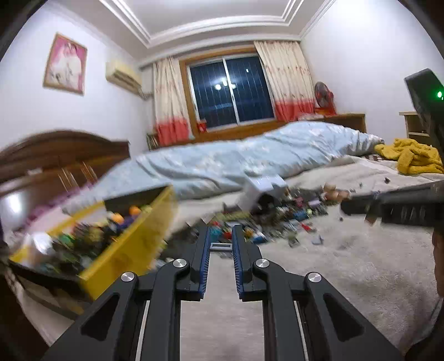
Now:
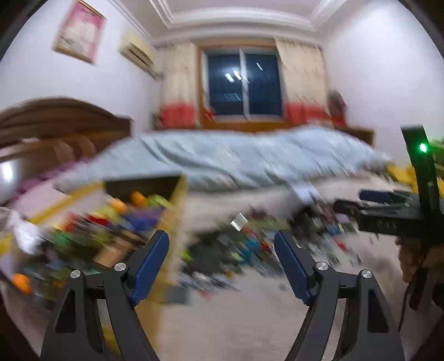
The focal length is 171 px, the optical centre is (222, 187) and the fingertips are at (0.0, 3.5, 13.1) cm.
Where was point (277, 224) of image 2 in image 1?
[243, 216]
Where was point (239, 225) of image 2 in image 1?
[208, 220]
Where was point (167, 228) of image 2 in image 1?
[142, 226]
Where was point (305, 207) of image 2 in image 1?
[266, 197]
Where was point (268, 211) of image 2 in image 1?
[237, 206]
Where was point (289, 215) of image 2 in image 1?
[254, 207]
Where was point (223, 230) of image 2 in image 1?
[195, 225]
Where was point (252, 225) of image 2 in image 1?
[219, 219]
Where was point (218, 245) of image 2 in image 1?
[190, 237]
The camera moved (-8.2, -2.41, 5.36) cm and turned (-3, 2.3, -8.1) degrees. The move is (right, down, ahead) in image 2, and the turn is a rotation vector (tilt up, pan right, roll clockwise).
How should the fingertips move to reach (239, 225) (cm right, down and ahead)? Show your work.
Same point in image 1: (208, 220)
Lens distortion: small
With the camera's turn undone = (208, 220) rotated by (3, -2.3, 8.1) degrees = (197, 208)
Parallax in x = 197 - 239 = -42 px
Pixels from centre = 197 - 222 = -25 px
Depth = (focal length * move right - pixels from centre * move ahead) / parallax = (171 * (-8.2) - (-25) * 5.36) / (-42) = (-1402.2 - (-134)) / (-42) = -1268.2 / (-42) = 30.2 cm
Right of the camera: about 3.2 cm
Down from the camera: about 7.0 cm
From the fingertips = (right, down, depth) - fingertips = (3.2, 7.0, 30.2) - (0.0, 3.5, 13.1) = (3.2, 3.5, 17.1) cm
Is that point where the fingertips would close? no
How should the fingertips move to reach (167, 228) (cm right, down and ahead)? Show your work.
Same point in image 1: (142, 226)
Lens distortion: too large to triangulate
Depth by eye: about 20.4 cm
Right of the camera: about -6.9 cm
Down from the camera: about 5.2 cm
From the fingertips = (right, down, depth) - fingertips = (-6.9, 5.2, 20.4) - (0.0, 3.5, 13.1) = (-6.9, 1.7, 7.3) cm
Is that point where the fingertips would close? no
